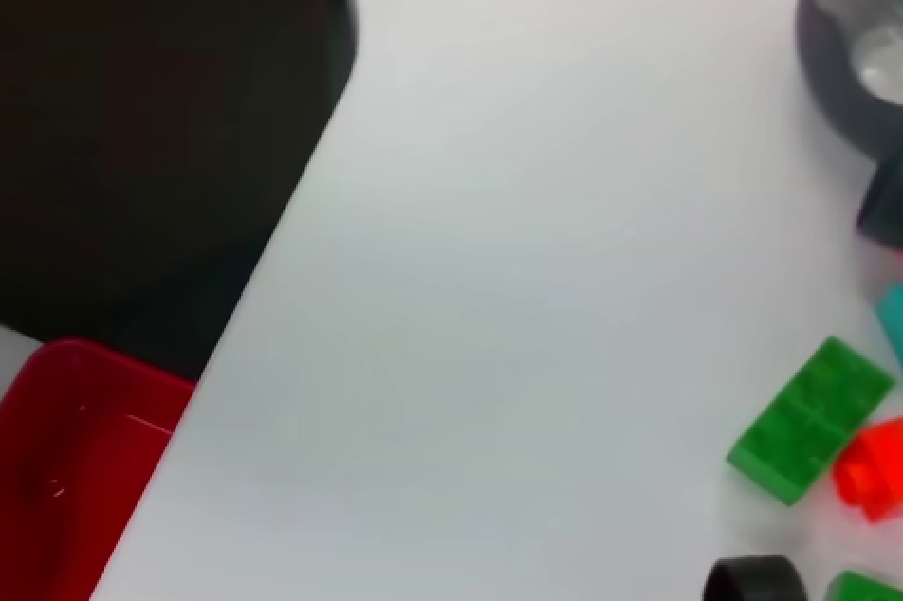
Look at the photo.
Length of the green block @ 822,408 (longest side) (centimeters)? Format: JSON
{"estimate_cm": 3.4}
Where along the depth axis is the green block @ 822,408, counting from the camera (centimeters)? Format: JSON
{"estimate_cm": 23.2}
The green block @ 822,408: how wide (centimeters)? Format: JSON
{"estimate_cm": 1.6}
